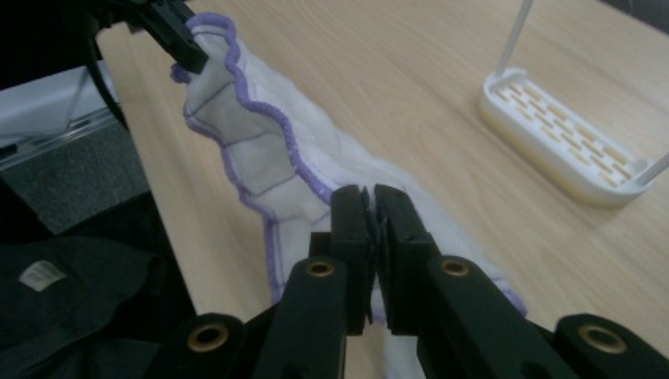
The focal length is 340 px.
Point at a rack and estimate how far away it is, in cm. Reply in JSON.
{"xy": [564, 142], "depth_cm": 31.2}
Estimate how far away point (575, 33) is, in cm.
41.7
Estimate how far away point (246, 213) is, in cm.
29.8
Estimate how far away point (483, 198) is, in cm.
29.8
